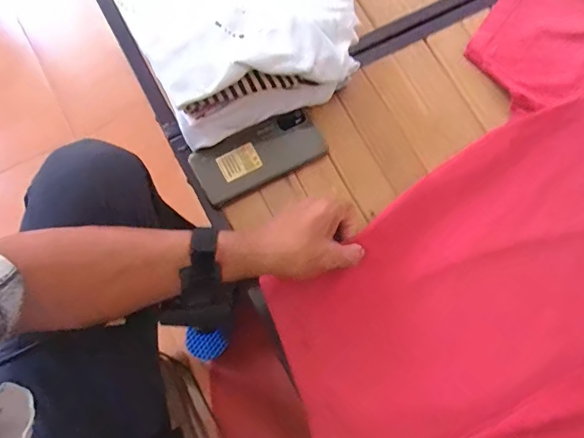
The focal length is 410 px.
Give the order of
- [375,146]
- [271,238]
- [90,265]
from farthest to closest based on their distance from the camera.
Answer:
[375,146], [271,238], [90,265]

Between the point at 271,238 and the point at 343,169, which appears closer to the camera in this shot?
the point at 271,238

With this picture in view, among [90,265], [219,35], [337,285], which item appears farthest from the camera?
[337,285]

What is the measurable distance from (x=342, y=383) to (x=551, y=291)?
26.7 cm

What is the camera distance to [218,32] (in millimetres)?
437

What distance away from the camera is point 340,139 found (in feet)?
1.721

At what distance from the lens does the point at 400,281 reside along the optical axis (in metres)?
0.483

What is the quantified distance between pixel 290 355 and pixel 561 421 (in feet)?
0.983

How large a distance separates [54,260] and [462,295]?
0.421 m

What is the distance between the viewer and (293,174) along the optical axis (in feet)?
1.688

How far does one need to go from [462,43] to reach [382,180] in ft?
0.760

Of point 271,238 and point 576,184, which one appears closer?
point 271,238

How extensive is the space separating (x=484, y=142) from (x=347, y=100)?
0.181 meters

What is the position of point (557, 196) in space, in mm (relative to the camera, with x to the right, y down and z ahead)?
(326, -28, 509)

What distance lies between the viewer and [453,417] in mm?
456

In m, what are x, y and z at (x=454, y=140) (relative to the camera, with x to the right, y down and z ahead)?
(0.208, -0.101, 0.530)

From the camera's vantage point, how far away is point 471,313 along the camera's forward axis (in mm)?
479

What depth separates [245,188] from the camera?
0.504m

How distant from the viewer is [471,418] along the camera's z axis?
45.4cm

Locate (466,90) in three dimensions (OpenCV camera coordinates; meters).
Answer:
(0.230, -0.170, 0.547)

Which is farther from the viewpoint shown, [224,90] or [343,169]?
[343,169]

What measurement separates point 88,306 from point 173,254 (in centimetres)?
8.4

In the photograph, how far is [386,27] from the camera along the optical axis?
0.568 m
